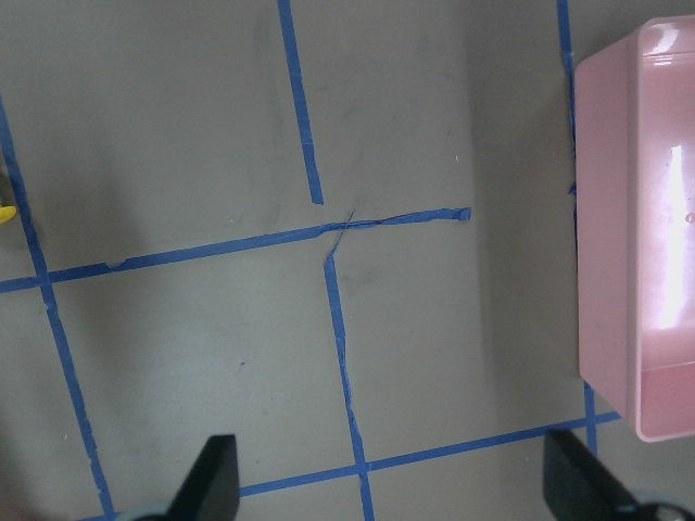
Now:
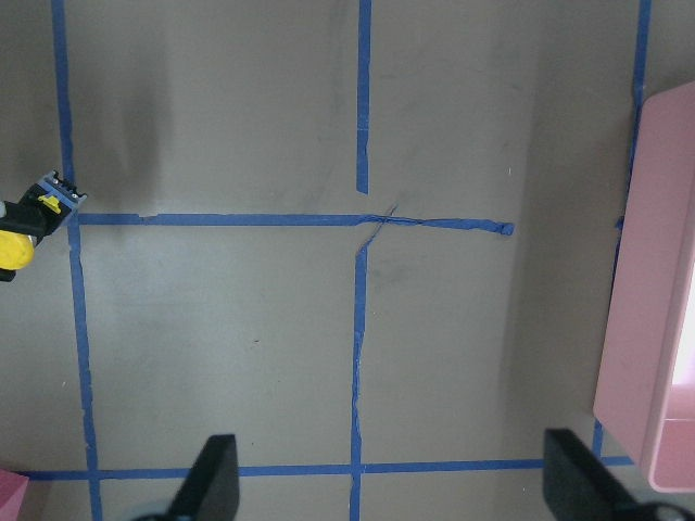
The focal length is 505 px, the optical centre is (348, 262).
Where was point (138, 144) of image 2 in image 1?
[93, 196]
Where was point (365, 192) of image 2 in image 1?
[321, 203]
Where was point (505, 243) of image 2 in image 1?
[465, 228]
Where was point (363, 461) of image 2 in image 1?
[367, 460]
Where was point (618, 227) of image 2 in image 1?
[572, 193]
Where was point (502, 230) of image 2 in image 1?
[459, 216]
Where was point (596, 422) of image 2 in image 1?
[585, 383]
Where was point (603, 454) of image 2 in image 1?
[595, 412]
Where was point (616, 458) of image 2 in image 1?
[606, 415]
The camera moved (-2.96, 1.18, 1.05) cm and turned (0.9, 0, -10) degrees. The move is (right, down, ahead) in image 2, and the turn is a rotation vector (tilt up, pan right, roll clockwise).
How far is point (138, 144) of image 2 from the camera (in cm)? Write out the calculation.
Match in image 1: (93, 196)
Lens distortion: small
Corrected for the turn = (93, 196) rotated by (-0.9, 0, 10) degrees = (108, 161)
Disparity in x = 108 - 138 = -30 px
Pixels from centre = 108 - 348 = -240 px
Depth = (focal length * move right - pixels from centre * move ahead) / disparity = (505 * (-2.96) - (-240) * 1.05) / (-30) = (-1494.8 - (-252)) / (-30) = -1242.8 / (-30) = 41.4 cm
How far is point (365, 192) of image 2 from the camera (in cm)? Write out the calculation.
Match in image 1: (321, 203)
Lens distortion: small
Corrected for the turn = (321, 203) rotated by (-0.9, 0, 10) degrees = (331, 207)
Disparity in x = 331 - 365 = -34 px
Pixels from centre = 331 - 348 = -17 px
Depth = (focal length * move right - pixels from centre * move ahead) / disparity = (505 * (-2.96) - (-17) * 1.05) / (-34) = (-1494.8 - (-17.85)) / (-34) = -1476.95 / (-34) = 43.4 cm
